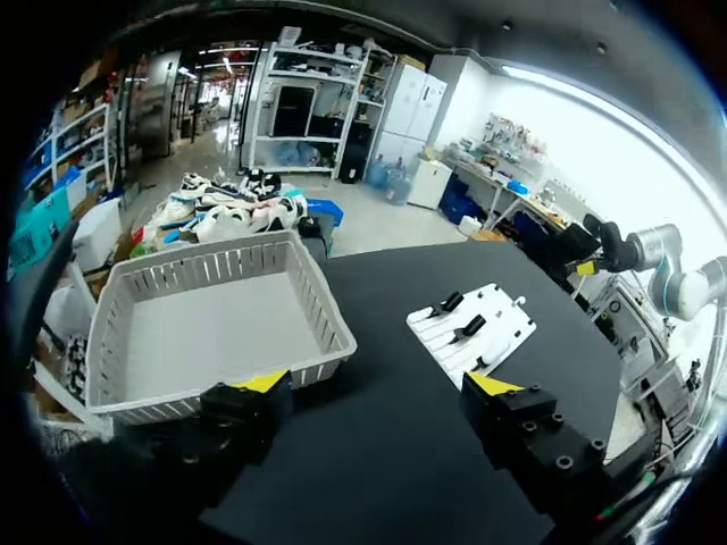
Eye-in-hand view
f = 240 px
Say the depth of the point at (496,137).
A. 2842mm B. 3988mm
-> A
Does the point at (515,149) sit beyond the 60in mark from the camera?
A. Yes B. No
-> A
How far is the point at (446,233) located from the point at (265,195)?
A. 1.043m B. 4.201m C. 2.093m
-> C
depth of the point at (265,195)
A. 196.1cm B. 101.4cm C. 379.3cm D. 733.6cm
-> B
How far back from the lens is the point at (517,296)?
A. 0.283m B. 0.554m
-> B
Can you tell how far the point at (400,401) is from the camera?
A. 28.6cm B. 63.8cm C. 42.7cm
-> A
